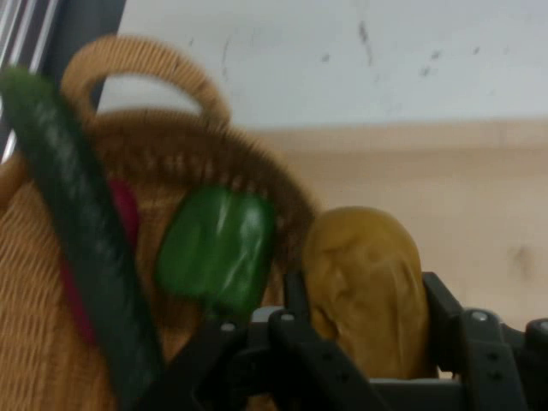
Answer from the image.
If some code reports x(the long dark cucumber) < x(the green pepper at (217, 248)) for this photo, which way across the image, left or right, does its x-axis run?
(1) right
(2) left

(1)

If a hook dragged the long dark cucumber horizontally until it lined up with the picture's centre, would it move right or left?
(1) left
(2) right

(2)

